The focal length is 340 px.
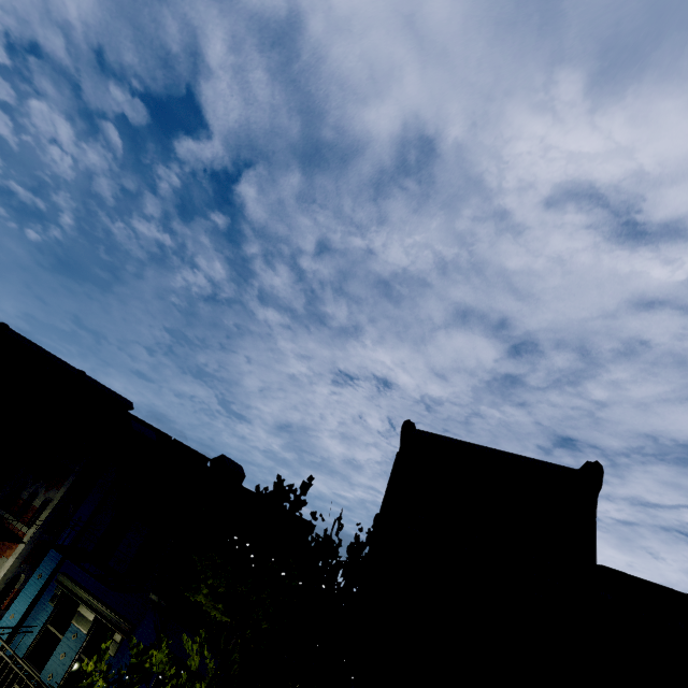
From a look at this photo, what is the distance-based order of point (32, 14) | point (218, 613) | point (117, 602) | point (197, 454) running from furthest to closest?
point (32, 14)
point (197, 454)
point (117, 602)
point (218, 613)

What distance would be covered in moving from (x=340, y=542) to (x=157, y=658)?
4.13 m

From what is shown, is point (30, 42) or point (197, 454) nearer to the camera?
point (197, 454)

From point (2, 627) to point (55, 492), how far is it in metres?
4.71

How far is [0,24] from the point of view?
242ft

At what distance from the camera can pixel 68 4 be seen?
77562 millimetres

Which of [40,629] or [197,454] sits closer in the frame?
[40,629]

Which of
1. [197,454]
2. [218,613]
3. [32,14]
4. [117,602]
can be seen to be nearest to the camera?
[218,613]

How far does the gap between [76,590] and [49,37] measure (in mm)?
119540

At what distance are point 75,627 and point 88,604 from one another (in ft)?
2.24

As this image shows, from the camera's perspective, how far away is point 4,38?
7519 centimetres

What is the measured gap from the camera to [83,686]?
4.06 metres

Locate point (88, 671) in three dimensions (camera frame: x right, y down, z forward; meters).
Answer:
(-4.75, 6.09, 6.40)

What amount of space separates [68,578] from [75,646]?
1965 millimetres

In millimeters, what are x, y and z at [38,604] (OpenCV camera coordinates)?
(-10037, 8555, 11289)

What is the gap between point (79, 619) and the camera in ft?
34.8

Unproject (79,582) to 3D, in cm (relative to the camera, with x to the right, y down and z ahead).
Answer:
(-875, 786, 1136)

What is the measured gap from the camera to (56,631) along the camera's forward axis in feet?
35.2

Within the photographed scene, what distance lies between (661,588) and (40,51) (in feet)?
421

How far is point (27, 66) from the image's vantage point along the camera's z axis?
7975 centimetres

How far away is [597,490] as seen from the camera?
28.9ft

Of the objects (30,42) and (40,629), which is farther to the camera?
(30,42)

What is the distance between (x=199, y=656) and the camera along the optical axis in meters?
7.07
